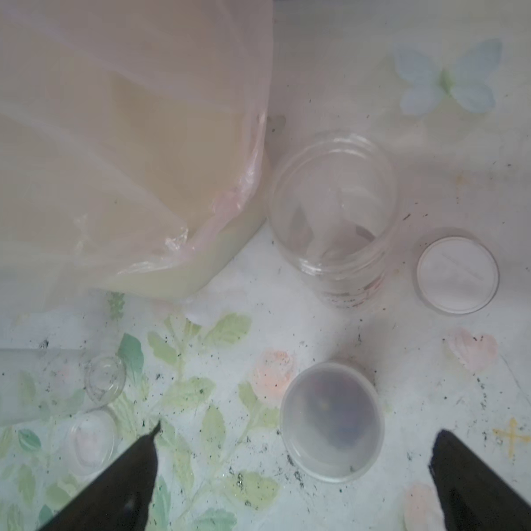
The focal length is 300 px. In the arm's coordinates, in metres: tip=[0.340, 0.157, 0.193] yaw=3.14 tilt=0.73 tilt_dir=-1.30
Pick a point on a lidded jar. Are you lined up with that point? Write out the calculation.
Lidded jar: at (332, 420)
Where the gripper would land, going straight down: (323, 411)
Error right in the picture ≈ 0.005 m
Error up in the picture ≈ -0.004 m
Picture right, in the arm's axes = (cos(yaw), sin(yaw)) = (cos(3.14), sin(3.14)) = (-1.000, 0.002)
Picture up, in the arm's axes = (-sin(yaw), cos(yaw)) = (-0.002, -1.000)
Move = error right × picture right + error up × picture up = 0.005 × (-1.000, 0.002) + (-0.004) × (-0.002, -1.000) = (-0.005, 0.004) m
New position = tip + move = (0.340, 0.157) + (-0.005, 0.004) = (0.335, 0.161) m
Length of the move = √((-0.005)² + 0.004²) = 0.006 m
Lined up (within 0.02 m)? 0.006 < 0.02, so yes
